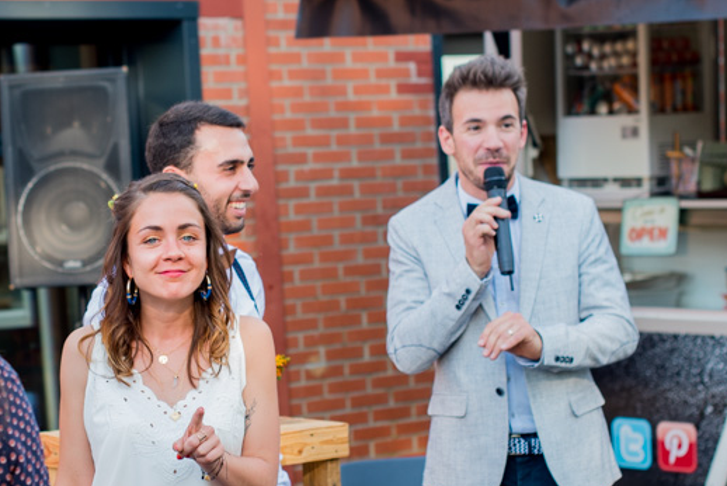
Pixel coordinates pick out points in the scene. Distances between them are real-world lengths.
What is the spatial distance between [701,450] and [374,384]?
2.01 m

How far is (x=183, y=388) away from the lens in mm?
3213

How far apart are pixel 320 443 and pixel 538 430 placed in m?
0.55

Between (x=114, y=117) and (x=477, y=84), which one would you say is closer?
(x=477, y=84)

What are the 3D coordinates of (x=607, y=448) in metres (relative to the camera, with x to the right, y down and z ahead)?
(0.62, 0.52, 3.86)

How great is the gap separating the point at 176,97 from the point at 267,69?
0.51 meters

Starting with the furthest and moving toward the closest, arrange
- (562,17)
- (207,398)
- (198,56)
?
(198,56), (562,17), (207,398)

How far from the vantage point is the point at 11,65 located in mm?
7369

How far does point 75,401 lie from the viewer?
324 centimetres

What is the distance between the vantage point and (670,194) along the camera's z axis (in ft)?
25.4

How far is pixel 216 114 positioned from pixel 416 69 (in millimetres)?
4493

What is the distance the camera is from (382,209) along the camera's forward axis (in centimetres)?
800

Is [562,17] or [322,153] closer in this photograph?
[562,17]

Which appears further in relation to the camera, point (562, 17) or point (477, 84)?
point (562, 17)

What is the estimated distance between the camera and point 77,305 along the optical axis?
779cm

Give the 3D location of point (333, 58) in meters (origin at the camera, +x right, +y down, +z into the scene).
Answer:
(-0.16, -0.96, 7.82)

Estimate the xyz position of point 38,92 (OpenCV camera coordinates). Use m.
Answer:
(-1.47, -0.68, 6.66)

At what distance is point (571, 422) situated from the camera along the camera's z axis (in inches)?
147

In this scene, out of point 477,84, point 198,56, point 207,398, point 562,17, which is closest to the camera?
point 207,398

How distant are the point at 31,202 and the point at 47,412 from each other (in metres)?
1.54

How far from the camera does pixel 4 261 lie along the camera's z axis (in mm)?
7866

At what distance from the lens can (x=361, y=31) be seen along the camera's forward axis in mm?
6684

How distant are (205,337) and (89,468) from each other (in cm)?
39
